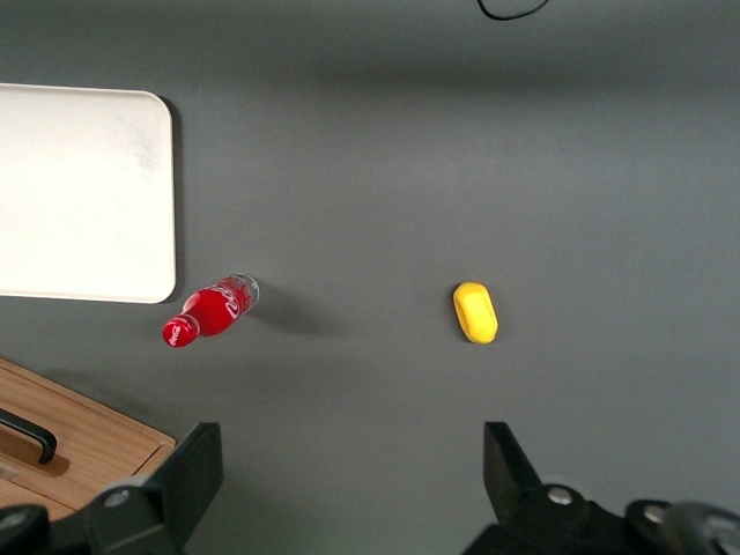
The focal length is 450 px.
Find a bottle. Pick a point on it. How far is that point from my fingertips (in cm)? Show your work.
Where the fingertips would meet: pixel (347, 431), depth ≈ 15.5 cm
Bottle: pixel (214, 306), depth ≈ 46.7 cm
Ahead = object depth − fingertip depth = 46.7 − 15.5 = 31.2 cm
Right of the fingertips ≈ -15.9 cm
Down from the fingertips ≈ -2.3 cm
Total distance = √(ahead² + right² + down²) = √(31.2² + (-15.9)² + (-2.3)²) = 35.1 cm
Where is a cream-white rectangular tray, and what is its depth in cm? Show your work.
Position in the image: (86, 153)
Edges: (87, 89), (87, 298)
Size in the image = 298 − 89 = 209 px
Actual size ≈ 26.9 cm
Distance from the camera = focal length × actual size / size in the image = 450 × 26.9 / 209 = 57.9 cm
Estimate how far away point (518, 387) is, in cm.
61.4
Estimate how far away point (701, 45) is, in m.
0.537
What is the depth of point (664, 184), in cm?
56.6
